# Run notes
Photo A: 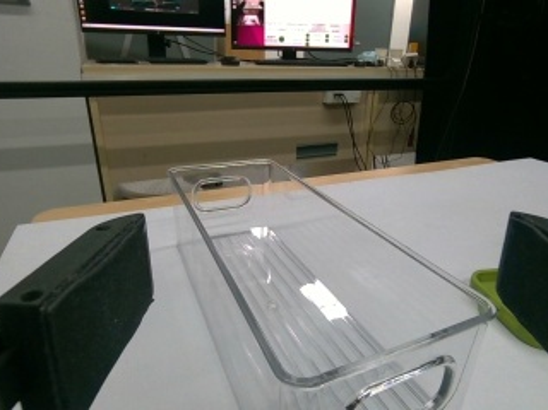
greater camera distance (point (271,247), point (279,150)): point (279,150)
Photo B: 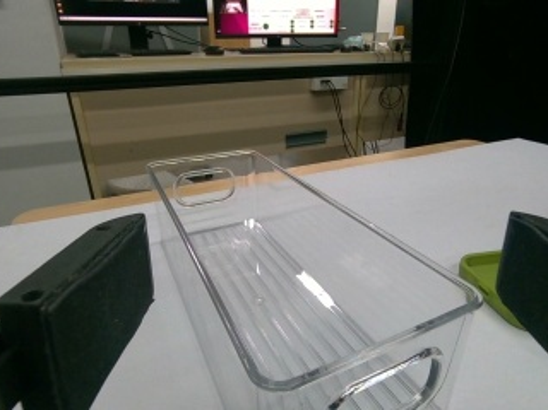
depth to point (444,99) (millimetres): 1494
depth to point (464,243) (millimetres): 330
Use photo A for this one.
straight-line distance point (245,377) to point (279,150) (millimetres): 1509
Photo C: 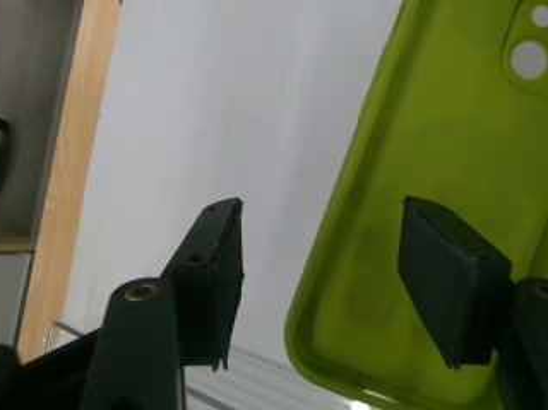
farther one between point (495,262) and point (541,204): point (541,204)
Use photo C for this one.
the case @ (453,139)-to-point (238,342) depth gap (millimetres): 148
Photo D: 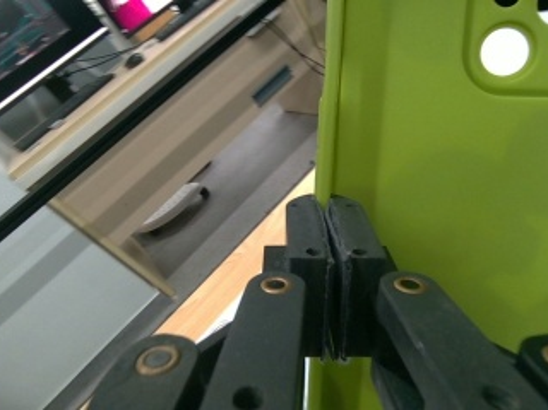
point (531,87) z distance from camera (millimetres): 128
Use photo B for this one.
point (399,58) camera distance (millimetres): 1686
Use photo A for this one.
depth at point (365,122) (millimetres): 1742
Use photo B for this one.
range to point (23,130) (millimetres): 1211
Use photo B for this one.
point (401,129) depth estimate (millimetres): 1899
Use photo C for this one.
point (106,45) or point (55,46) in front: point (106,45)
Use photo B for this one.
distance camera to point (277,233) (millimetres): 332
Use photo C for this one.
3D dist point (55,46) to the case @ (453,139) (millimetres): 1771
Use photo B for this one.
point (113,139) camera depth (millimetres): 1370
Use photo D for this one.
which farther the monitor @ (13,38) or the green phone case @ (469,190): monitor
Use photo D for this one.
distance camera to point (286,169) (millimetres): 1760
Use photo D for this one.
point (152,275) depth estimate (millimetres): 1478
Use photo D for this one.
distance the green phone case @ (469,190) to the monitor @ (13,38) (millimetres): 1685
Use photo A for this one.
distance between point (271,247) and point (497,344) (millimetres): 195
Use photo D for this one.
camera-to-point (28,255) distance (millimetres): 1210
